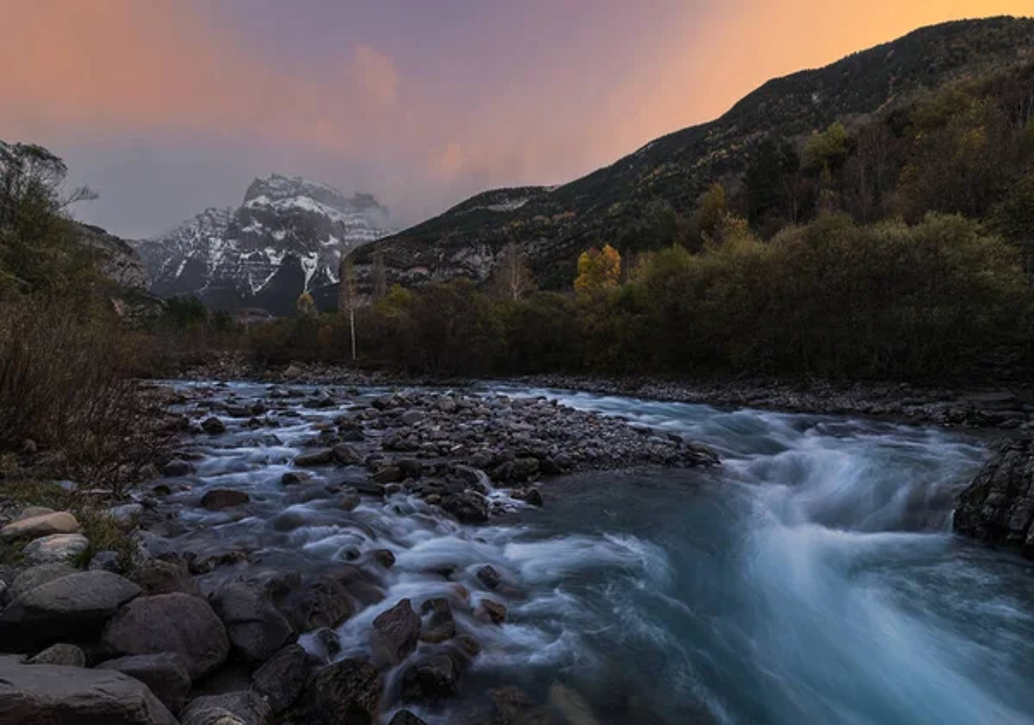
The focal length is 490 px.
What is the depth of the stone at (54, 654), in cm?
304.7
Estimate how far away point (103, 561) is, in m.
4.34
